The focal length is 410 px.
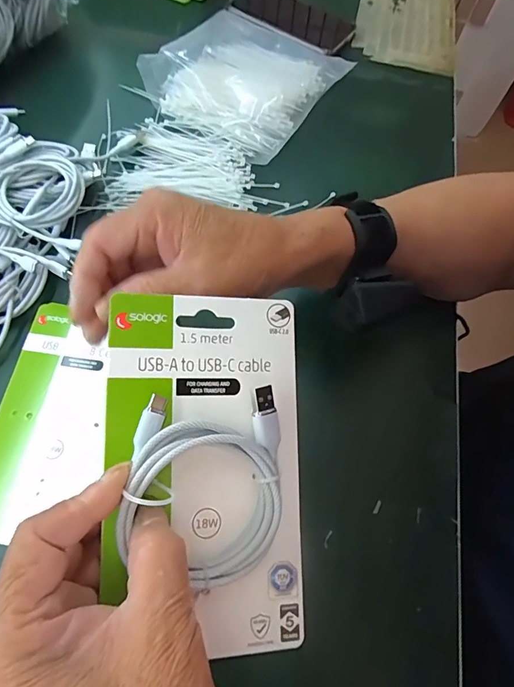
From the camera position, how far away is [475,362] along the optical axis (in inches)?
49.63

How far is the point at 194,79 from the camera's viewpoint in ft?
1.432

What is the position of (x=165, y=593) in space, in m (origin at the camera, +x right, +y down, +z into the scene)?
(-0.036, 0.097, 0.158)

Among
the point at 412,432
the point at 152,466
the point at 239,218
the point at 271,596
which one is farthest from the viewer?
the point at 412,432

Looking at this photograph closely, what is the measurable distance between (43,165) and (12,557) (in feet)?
1.080

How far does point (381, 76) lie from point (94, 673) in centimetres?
60.5

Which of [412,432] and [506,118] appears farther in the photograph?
[506,118]

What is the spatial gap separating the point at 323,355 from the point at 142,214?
214mm

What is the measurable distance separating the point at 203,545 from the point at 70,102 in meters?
0.624

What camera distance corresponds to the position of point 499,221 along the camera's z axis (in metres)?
0.332

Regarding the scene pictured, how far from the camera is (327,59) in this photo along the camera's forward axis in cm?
49.1

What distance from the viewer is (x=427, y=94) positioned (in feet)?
1.611

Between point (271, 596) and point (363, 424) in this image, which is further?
point (363, 424)

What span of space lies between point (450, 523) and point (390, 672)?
0.104 m

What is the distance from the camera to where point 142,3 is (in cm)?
56.5

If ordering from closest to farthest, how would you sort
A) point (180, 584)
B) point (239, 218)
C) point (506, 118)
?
point (180, 584) < point (239, 218) < point (506, 118)

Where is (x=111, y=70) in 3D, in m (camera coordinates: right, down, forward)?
(-0.195, -0.365, 0.547)

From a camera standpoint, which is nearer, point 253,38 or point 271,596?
point 271,596

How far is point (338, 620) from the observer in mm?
282

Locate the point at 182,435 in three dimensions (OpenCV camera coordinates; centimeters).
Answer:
(-3.7, 4.5, 19.9)

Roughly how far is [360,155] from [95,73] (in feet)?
1.223

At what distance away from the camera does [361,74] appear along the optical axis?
1.626ft

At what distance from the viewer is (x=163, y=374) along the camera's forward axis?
212 millimetres
